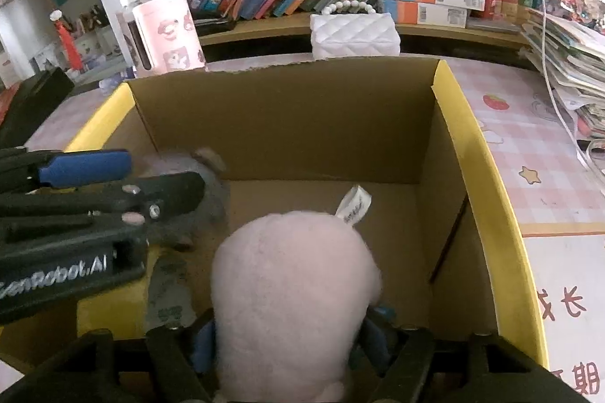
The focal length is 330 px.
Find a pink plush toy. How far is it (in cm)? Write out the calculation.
Location: (292, 276)
Edges: (212, 307), (368, 307)
Size in the image = 368 − 212 = 156 px
Real size ≈ 5.4 cm
Depth = focal length × real size ÷ size in the image = 330 × 5.4 ÷ 156 = 11.4 cm
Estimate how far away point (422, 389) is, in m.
0.062
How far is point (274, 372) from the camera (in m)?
0.100
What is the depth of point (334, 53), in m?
0.398
